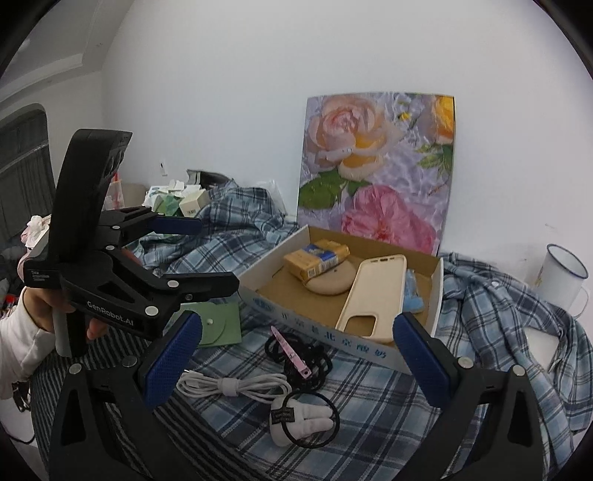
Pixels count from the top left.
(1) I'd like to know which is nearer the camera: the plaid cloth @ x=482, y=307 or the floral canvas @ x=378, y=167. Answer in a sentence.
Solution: In this photo, of the plaid cloth @ x=482, y=307 and the floral canvas @ x=378, y=167, the one closer to the camera is the plaid cloth.
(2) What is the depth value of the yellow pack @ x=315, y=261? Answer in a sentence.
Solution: The estimated depth of the yellow pack @ x=315, y=261 from the camera is 30.6 cm.
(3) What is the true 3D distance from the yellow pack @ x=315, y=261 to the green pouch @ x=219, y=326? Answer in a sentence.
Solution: Between the yellow pack @ x=315, y=261 and the green pouch @ x=219, y=326, the distance is 15.1 cm.
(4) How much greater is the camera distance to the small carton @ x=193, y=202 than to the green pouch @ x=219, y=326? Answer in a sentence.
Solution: The camera's distance to the small carton @ x=193, y=202 is greater than its distance to the green pouch @ x=219, y=326 by 24.3 cm.
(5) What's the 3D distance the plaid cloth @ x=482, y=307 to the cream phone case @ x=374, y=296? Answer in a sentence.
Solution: A string stretched from the plaid cloth @ x=482, y=307 to the cream phone case @ x=374, y=296 would measure 14.7 cm.
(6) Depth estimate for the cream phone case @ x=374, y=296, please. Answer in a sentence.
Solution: The estimated depth of the cream phone case @ x=374, y=296 from the camera is 26.7 cm.
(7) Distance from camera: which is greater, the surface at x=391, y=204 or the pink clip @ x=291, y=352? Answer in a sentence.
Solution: For the surface at x=391, y=204 versus the pink clip @ x=291, y=352, the deeper object is the surface at x=391, y=204.
